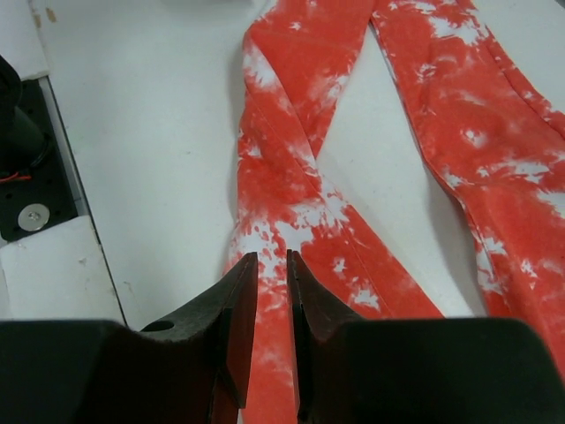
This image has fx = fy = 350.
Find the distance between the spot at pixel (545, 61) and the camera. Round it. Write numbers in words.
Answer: eighteen inches
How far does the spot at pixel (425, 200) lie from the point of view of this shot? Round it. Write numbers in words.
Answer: fifteen inches
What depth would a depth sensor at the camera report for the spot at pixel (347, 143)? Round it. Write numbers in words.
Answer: sixteen inches
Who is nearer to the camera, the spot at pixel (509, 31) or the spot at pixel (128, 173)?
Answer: the spot at pixel (128, 173)
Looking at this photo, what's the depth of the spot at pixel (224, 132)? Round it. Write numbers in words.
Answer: sixteen inches
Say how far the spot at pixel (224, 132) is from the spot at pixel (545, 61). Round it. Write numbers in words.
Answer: seventeen inches
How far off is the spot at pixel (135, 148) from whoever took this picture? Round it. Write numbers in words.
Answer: fifteen inches
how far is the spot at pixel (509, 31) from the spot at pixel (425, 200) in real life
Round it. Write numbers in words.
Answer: twelve inches
